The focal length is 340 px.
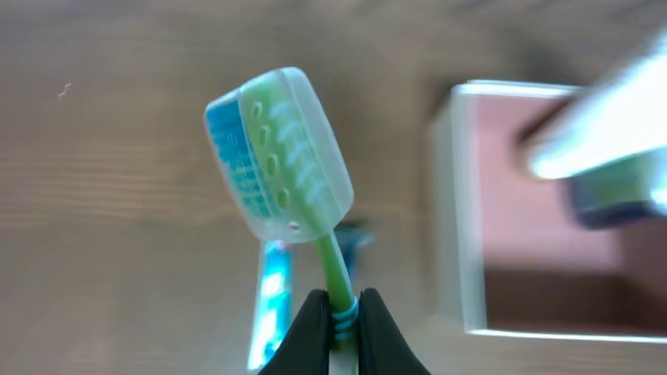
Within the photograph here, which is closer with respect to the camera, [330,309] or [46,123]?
[330,309]

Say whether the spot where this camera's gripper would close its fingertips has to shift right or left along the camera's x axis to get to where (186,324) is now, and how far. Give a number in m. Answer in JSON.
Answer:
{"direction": "left", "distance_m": 0.134}

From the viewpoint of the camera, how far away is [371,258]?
12.82 inches

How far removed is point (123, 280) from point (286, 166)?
313 millimetres

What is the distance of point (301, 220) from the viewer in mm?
77

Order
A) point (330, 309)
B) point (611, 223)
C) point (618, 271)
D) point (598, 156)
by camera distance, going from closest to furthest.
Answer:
point (330, 309) → point (598, 156) → point (611, 223) → point (618, 271)

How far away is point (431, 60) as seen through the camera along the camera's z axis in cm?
38.3

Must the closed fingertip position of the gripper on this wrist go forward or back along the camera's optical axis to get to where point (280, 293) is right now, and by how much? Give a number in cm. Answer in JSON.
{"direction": "forward", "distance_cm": 20.4}

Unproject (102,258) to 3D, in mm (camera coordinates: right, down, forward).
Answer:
(-218, 66, 313)

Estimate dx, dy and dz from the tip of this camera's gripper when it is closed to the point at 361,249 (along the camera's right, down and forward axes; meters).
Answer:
(0.026, 0.025, 0.232)

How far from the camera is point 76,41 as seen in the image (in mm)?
367

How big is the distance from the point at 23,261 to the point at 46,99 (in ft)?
0.55

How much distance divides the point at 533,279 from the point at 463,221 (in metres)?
0.14

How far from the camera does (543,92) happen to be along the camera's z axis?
28.2 centimetres

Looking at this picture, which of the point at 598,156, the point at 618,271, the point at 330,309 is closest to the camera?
the point at 330,309

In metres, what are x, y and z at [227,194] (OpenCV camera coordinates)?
(-0.107, 0.006, 0.334)

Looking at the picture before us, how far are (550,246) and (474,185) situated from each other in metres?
0.09

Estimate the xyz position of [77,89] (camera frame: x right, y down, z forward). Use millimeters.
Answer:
(-272, -105, 353)

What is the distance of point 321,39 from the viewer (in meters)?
0.38

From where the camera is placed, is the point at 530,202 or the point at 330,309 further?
the point at 530,202

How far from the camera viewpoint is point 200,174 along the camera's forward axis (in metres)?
0.34

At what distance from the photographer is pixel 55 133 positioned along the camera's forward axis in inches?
13.40

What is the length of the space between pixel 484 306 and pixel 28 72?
523 millimetres

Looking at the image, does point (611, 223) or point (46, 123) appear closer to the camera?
point (611, 223)

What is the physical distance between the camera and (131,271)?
0.31m

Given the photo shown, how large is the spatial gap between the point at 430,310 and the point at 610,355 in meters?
0.17

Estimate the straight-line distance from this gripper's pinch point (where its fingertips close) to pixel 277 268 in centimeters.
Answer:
21.5
